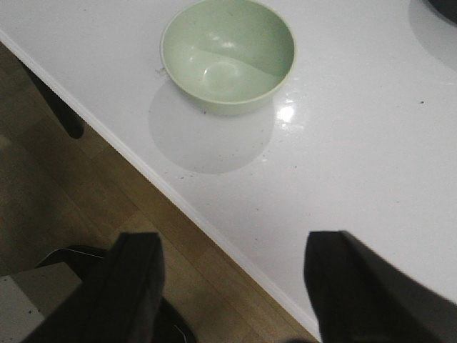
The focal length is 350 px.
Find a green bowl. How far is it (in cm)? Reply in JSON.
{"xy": [227, 50], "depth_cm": 41.1}
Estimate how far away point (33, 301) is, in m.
0.66
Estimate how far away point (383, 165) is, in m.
0.36
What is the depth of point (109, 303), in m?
0.08
